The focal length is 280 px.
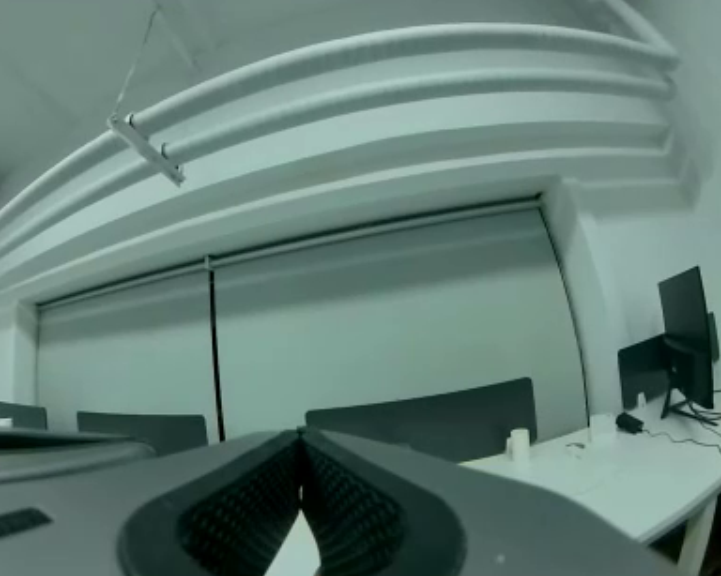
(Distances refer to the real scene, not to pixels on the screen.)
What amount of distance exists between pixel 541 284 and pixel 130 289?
228.0 cm

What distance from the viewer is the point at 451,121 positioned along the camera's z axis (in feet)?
3.805

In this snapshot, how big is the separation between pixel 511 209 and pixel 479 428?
103.8 centimetres

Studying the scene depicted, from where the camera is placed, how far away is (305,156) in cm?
115.2

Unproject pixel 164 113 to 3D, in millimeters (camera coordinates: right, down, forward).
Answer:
(-643, -613, 733)

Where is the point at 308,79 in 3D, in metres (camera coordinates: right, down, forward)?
(-0.246, -1.168, 1.363)

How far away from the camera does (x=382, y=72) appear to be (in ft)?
4.422

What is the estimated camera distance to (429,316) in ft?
4.180

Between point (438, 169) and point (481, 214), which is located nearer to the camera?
point (438, 169)

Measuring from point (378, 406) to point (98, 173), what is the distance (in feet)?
6.661

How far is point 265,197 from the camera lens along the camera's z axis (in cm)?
125.8

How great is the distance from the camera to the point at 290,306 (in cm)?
132.0

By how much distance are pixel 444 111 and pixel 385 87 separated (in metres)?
0.408

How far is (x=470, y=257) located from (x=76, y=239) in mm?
2194

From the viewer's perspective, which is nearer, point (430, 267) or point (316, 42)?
point (430, 267)

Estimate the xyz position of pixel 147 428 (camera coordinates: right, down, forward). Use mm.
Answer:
(-873, 602, 900)

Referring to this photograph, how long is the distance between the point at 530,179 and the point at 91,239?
2363 mm

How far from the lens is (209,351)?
1287 millimetres

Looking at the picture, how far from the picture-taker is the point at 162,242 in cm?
122.3

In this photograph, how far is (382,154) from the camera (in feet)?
4.049
